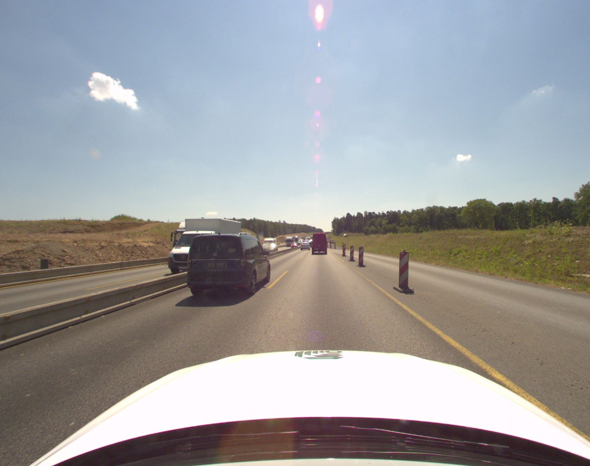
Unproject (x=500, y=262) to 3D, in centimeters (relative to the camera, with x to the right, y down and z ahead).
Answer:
(1253, 176, 1679)

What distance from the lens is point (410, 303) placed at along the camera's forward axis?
22.5ft

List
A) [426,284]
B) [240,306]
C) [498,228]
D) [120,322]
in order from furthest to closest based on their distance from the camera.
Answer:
[498,228]
[426,284]
[240,306]
[120,322]

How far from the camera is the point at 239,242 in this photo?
7.83 meters

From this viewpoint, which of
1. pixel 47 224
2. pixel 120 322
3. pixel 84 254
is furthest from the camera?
pixel 47 224

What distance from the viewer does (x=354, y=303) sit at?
275 inches

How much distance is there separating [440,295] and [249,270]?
5267 millimetres

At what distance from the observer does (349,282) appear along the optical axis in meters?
10.8

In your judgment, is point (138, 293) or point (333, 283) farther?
point (333, 283)

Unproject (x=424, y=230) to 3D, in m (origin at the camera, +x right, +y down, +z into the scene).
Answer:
(20.05, -0.42, 43.39)

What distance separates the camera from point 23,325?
16.2ft

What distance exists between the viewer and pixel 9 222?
6568cm

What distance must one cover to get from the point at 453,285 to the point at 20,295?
1360 cm

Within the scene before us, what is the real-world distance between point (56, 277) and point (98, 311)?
978 centimetres

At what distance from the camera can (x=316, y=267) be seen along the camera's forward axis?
17455 millimetres

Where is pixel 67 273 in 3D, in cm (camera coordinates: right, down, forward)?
(-1054, 189, 1434)

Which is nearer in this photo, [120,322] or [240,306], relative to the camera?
[120,322]

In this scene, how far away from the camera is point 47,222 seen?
67.4 metres

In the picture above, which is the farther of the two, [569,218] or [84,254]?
[84,254]

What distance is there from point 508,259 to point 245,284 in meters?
16.8

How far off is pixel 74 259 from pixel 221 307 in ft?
66.4

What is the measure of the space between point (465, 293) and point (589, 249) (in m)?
9.65

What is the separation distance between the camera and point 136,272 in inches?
647
